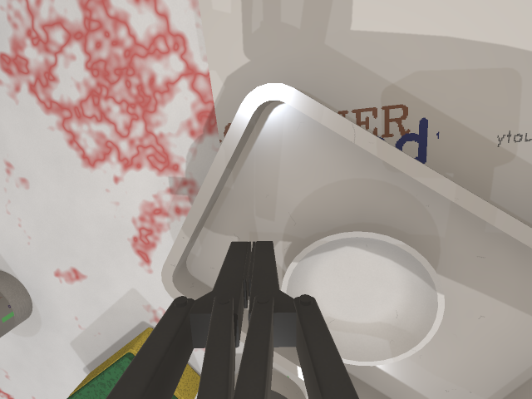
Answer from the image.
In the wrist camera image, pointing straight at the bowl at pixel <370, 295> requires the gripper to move down.
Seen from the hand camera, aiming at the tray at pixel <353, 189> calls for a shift up.
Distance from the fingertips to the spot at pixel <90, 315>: 0.165 m.
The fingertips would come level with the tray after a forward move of 0.007 m.
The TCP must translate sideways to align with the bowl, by 0.067 m to the right.
